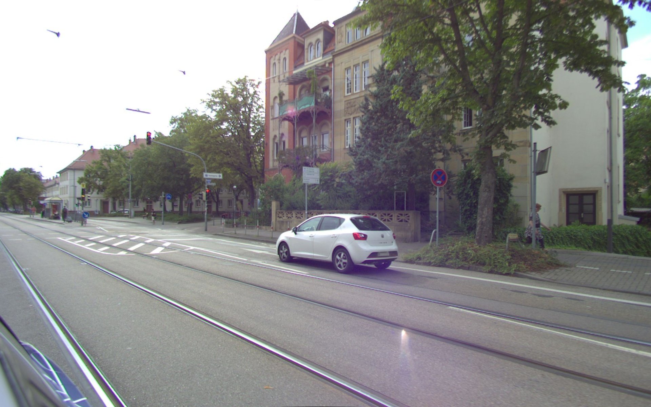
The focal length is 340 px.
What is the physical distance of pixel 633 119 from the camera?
88.9 feet

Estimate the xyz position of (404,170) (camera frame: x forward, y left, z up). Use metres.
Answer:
(15.78, -3.93, 1.44)

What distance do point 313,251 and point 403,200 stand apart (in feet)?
37.7

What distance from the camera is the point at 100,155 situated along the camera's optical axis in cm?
7319

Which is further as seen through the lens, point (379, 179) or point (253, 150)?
point (253, 150)

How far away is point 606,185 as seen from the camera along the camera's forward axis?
65.4 feet

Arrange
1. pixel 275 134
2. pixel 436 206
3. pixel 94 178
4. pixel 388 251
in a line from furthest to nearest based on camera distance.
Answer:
pixel 94 178 > pixel 275 134 > pixel 436 206 > pixel 388 251

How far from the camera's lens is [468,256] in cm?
978

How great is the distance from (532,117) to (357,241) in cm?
622

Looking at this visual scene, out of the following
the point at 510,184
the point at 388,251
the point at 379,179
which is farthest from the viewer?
the point at 379,179

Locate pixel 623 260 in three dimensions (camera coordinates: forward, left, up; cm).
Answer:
(955, -856, -161)

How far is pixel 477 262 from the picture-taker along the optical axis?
31.0 feet

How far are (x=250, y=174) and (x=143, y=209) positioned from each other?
4257cm

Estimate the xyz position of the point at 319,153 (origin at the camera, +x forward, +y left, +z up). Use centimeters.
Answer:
(2840, 9, 396)

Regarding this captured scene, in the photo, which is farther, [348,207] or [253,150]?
[253,150]

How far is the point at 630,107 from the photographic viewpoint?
28.8 meters

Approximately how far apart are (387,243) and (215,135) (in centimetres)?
2792

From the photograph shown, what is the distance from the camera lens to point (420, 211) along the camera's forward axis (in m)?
18.9

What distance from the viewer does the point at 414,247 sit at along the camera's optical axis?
8068mm

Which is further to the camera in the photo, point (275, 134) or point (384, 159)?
point (275, 134)

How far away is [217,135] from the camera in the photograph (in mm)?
32153

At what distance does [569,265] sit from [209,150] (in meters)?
30.6

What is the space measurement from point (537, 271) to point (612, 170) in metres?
19.0
